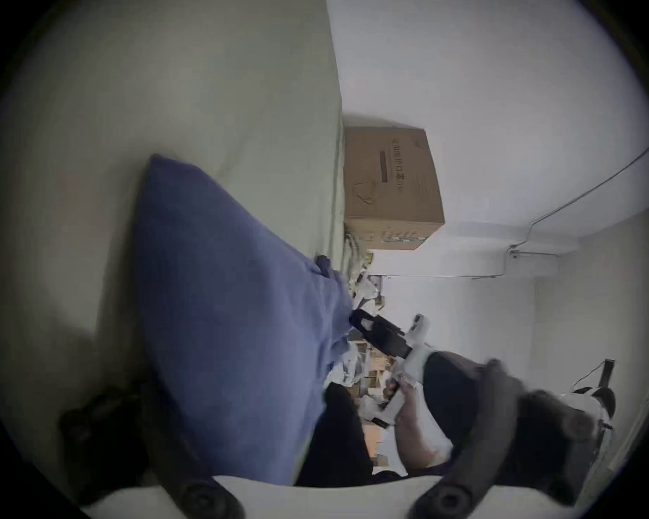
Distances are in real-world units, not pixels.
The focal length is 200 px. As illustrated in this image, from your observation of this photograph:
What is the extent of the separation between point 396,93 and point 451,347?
406.2 centimetres

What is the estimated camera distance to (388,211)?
86.3cm

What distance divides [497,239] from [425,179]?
100.92 inches

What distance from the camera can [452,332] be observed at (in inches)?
125.19

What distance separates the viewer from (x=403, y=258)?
3.261 metres

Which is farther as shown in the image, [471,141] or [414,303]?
[414,303]

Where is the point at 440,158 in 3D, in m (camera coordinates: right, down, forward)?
(0.799, -0.701, 1.123)

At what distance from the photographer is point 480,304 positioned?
319.8 centimetres

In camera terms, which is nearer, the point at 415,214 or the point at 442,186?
the point at 415,214

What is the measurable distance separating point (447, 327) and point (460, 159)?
3265mm

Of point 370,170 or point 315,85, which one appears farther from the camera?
point 370,170

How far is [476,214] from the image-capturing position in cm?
180.1

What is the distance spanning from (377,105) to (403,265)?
9.513 feet

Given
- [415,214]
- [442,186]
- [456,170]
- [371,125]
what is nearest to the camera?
[415,214]

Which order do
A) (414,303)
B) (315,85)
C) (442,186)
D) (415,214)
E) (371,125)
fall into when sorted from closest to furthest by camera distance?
(315,85), (415,214), (371,125), (442,186), (414,303)

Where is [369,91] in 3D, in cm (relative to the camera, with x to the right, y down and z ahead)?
(21.2, -80.8, 72.3)

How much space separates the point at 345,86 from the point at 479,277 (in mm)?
4179

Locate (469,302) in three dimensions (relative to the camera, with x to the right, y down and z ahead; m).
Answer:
(2.901, 0.859, 3.255)

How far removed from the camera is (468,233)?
2.322 m

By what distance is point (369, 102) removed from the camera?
791mm

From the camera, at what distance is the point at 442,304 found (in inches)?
131.42

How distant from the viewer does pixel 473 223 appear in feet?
6.740

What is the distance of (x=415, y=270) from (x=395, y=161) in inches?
109.94
